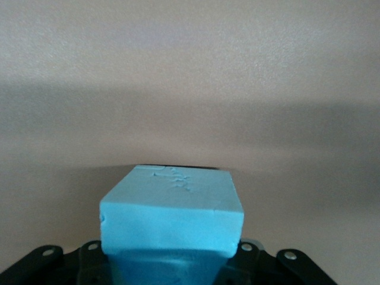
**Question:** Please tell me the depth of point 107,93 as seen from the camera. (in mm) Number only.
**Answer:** 141

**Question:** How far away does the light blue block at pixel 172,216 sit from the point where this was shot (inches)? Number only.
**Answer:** 3.9

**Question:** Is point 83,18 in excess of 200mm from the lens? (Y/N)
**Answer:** N

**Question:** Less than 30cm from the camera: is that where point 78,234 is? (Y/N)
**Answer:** Y

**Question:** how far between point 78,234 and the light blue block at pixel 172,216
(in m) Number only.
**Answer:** 0.102

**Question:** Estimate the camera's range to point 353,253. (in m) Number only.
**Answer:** 0.188

